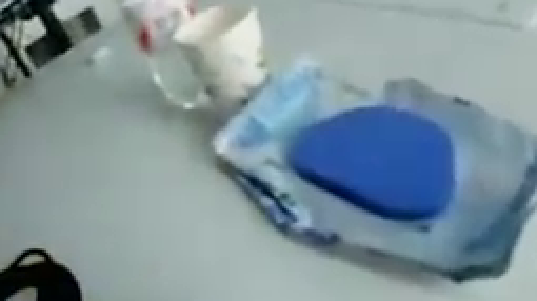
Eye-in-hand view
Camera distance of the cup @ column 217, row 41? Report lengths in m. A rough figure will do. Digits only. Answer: 0.30
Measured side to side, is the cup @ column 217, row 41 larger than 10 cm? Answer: No
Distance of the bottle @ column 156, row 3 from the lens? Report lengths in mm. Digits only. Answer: 343
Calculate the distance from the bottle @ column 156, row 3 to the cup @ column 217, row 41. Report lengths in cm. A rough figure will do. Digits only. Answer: 9
